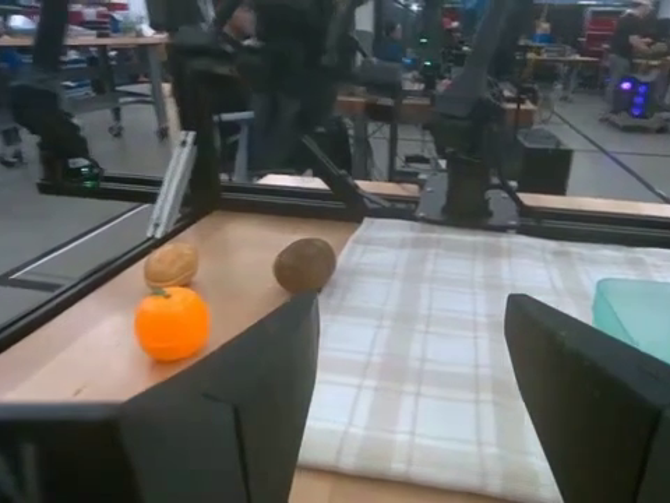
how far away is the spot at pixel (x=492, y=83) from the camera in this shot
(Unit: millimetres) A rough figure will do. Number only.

510

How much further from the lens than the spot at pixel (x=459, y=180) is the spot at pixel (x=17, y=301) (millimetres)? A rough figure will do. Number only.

1417

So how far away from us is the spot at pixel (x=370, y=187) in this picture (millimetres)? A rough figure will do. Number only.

713

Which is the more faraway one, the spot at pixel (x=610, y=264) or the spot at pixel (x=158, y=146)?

spot at pixel (x=158, y=146)

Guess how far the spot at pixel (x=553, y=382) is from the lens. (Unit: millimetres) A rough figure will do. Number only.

81

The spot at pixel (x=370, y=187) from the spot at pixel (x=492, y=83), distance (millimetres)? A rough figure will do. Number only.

257

